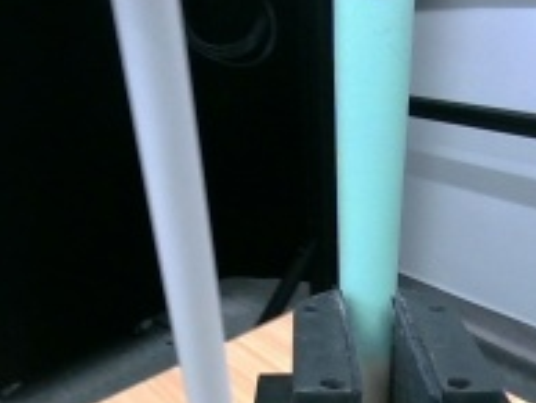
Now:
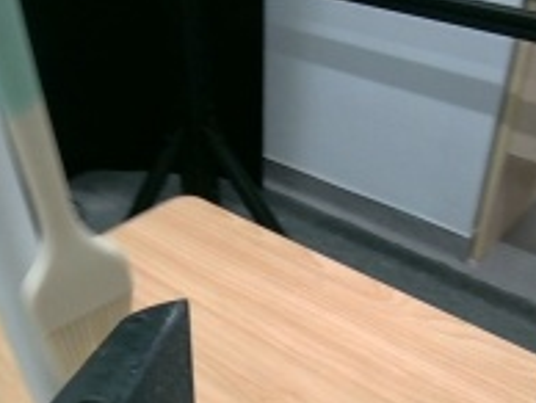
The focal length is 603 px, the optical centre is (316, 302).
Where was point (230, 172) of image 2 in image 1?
hidden
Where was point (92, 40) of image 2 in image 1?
[242, 164]
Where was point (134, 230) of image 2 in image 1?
[268, 331]
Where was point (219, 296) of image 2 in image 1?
hidden
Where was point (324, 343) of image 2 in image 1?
out of view
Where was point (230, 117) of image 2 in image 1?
hidden
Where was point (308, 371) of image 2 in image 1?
out of view
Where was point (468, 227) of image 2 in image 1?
out of view
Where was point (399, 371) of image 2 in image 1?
out of view
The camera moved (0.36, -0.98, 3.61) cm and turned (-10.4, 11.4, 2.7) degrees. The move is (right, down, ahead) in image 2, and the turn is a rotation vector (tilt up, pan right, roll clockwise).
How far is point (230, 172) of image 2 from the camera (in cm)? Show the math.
In image 1: hidden, so can't triangulate
Depth by eye ≈ 156.1 cm
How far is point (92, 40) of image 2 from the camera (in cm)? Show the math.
In image 1: (242, 164)
Lens distortion: small
Corrected for the turn = (242, 164) rotated by (10.4, -11.4, -2.7) degrees = (96, 39)
Shift in x = 96 - 92 = 4 px, too small to triangulate
Depth by eye ≈ 153.9 cm
